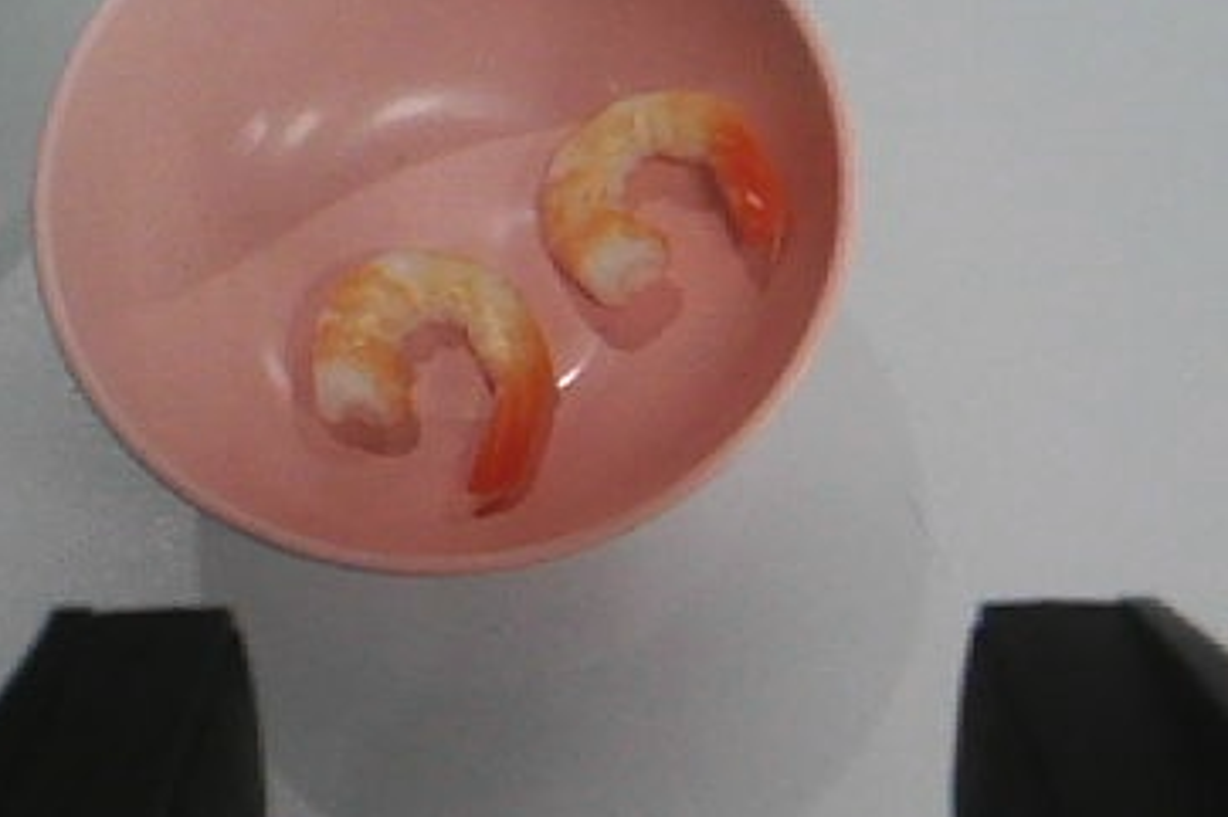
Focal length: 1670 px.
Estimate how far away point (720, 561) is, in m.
0.311
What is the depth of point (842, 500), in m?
0.315
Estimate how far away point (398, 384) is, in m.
0.310
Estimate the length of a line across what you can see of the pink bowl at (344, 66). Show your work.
True span ≈ 13.4 cm
Opposite edges: (35, 201), (849, 201)
Span in the image = 849 − 35 = 814 px
